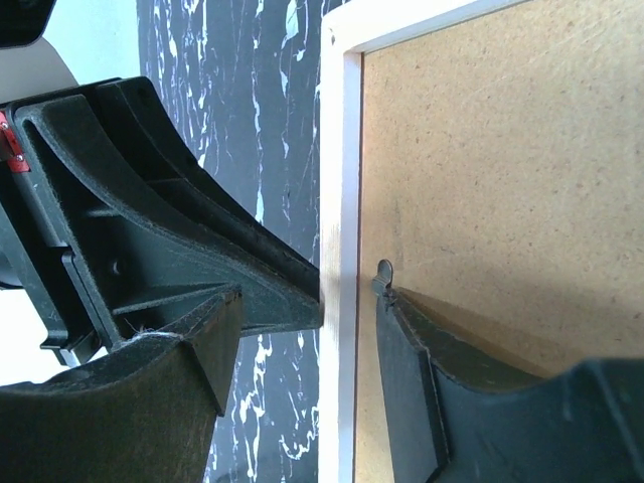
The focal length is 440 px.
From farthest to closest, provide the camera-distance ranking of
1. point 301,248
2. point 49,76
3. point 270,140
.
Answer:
1. point 270,140
2. point 301,248
3. point 49,76

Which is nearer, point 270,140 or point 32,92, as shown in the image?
point 32,92

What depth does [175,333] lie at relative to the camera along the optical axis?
100mm

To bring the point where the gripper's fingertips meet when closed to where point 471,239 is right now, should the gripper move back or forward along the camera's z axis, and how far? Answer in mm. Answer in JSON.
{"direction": "back", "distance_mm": 28}

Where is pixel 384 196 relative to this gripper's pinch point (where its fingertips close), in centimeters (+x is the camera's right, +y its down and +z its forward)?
(2.7, -3.5, 0.2)

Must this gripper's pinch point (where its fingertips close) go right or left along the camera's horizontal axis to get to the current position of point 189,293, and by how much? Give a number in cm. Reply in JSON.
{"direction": "left", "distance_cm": 4.5}

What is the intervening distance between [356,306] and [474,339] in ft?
0.187

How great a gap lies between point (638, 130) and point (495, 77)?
3.8 centimetres

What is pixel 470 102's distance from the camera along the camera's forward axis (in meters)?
0.118

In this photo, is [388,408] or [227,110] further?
[227,110]

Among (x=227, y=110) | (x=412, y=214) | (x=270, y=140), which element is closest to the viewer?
(x=412, y=214)

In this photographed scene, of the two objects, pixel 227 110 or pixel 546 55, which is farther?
pixel 227 110

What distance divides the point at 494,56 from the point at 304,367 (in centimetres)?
18.0

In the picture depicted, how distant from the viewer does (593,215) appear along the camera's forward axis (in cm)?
9.2

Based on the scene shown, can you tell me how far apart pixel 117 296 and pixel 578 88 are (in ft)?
0.529

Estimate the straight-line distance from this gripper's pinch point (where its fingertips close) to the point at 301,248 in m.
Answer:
0.081

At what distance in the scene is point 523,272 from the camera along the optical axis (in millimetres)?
107

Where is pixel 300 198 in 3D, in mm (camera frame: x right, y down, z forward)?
(-11, -22, 225)

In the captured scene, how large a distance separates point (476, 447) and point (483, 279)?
0.070 meters

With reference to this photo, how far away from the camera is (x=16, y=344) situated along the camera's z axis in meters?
0.569

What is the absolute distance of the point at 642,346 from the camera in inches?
3.37

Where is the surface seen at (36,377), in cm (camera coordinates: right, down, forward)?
(-38.6, 18.5, 58.9)

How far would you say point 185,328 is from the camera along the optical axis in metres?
0.103

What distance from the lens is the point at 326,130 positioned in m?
0.164

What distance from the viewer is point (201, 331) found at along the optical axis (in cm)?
10.0

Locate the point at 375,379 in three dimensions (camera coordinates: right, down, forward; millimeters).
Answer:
(21, 53, 166)

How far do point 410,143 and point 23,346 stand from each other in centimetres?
62.7
